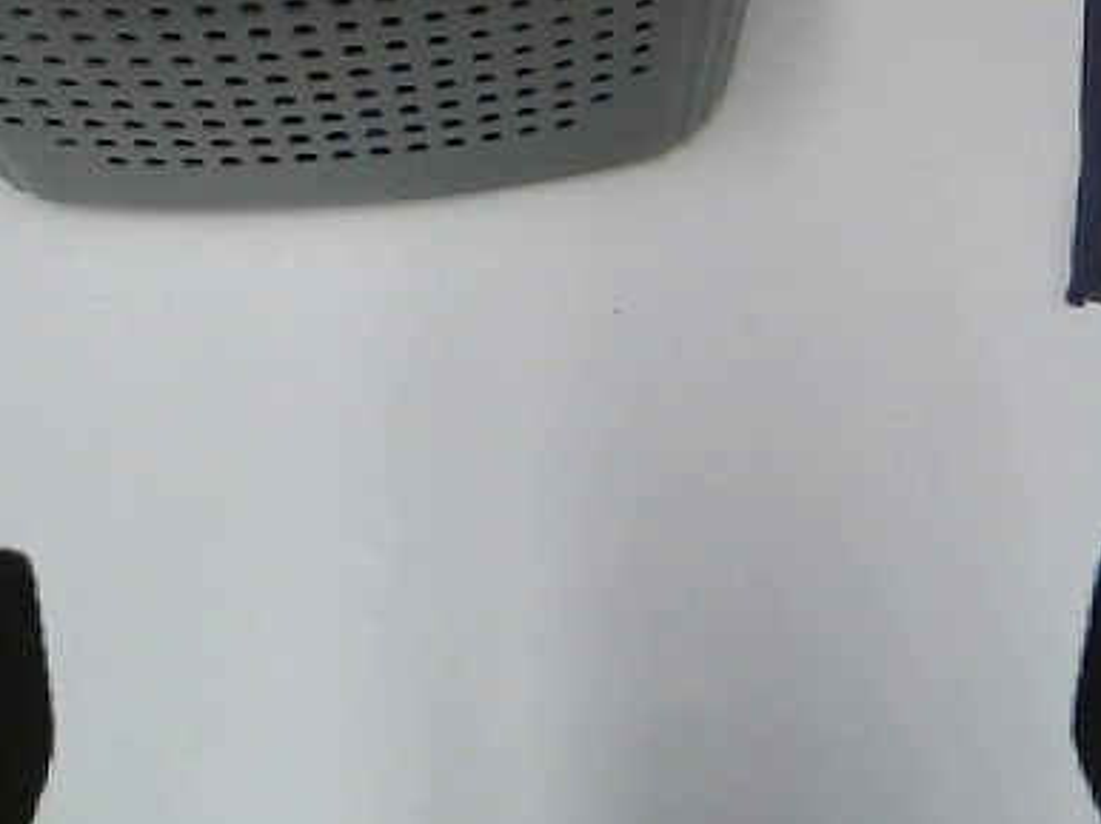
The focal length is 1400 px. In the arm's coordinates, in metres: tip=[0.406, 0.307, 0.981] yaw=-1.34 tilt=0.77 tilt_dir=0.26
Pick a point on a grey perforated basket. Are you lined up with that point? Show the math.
Grey perforated basket: at (546, 38)
Where the gripper would land, going straight down: (567, 796)
Error right in the image ≈ -0.006 m
Error up in the image ≈ 0.173 m
Image right, in the arm's axes = (cos(yaw), sin(yaw)) = (cos(-1.34), sin(-1.34)) = (0.229, -0.973)
Image up, in the arm's axes = (-sin(yaw), cos(yaw)) = (0.973, 0.229)
Move = error right * image right + error up * image up = -0.006 * (0.229, -0.973) + 0.173 * (0.973, 0.229) = (0.167, 0.045) m
Target = tip + move = (0.406, 0.307) + (0.167, 0.045) = (0.573, 0.352) m
Distance to move = sqrt(0.167^2 + 0.045^2) = 0.173 m
Lined up (within 0.02 m)? 0.173 >= 0.02, so no
